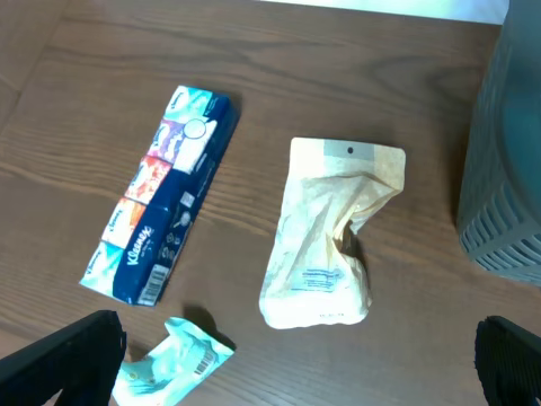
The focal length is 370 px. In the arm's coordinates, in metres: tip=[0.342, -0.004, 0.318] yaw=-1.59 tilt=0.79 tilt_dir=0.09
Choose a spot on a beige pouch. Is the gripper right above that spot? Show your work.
Beige pouch: pixel (328, 230)
Spot straight below the gripper: (330, 328)
Offset right in the image ~ 0.001 m
Offset up in the image ~ 0.099 m
Image right, in the arm's axes = (cos(yaw), sin(yaw)) = (cos(-1.59), sin(-1.59)) = (-0.019, -1.000)
Image up, in the arm's axes = (-sin(yaw), cos(yaw)) = (1.000, -0.019)
Move = offset right * image right + offset up * image up = 0.001 * (-0.019, -1.000) + 0.099 * (1.000, -0.019) = (0.099, -0.003) m
Goal = tip + move = (0.342, -0.004) + (0.099, -0.003) = (0.441, -0.007) m
Distance to move = sqrt(0.099**2 + (-0.003)**2) = 0.099 m
Lined up (within 0.02 m)? 0.099 >= 0.02, so no
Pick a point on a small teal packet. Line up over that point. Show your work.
Small teal packet: pixel (176, 355)
Spot straight below the gripper: (330, 328)
Offset right in the image ~ -0.161 m
Offset up in the image ~ -0.029 m
Image right, in the arm's axes = (cos(yaw), sin(yaw)) = (cos(-1.59), sin(-1.59)) = (-0.019, -1.000)
Image up, in the arm's axes = (-sin(yaw), cos(yaw)) = (1.000, -0.019)
Move = offset right * image right + offset up * image up = -0.161 * (-0.019, -1.000) + (-0.029) * (1.000, -0.019) = (-0.026, 0.162) m
Goal = tip + move = (0.342, -0.004) + (-0.026, 0.162) = (0.316, 0.158) m
Distance to move = sqrt((-0.026)**2 + 0.162**2) = 0.164 m
Lined up before the move (within 0.02 m)? 0.164 >= 0.02, so no
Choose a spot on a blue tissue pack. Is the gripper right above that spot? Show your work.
Blue tissue pack: pixel (161, 209)
Spot straight below the gripper: (330, 328)
Offset right in the image ~ -0.185 m
Offset up in the image ~ 0.125 m
Image right, in the arm's axes = (cos(yaw), sin(yaw)) = (cos(-1.59), sin(-1.59)) = (-0.019, -1.000)
Image up, in the arm's axes = (-sin(yaw), cos(yaw)) = (1.000, -0.019)
Move = offset right * image right + offset up * image up = -0.185 * (-0.019, -1.000) + 0.125 * (1.000, -0.019) = (0.129, 0.183) m
Goal = tip + move = (0.342, -0.004) + (0.129, 0.183) = (0.471, 0.179) m
Distance to move = sqrt(0.129**2 + 0.183**2) = 0.224 m
Lined up (within 0.02 m)? 0.224 >= 0.02, so no
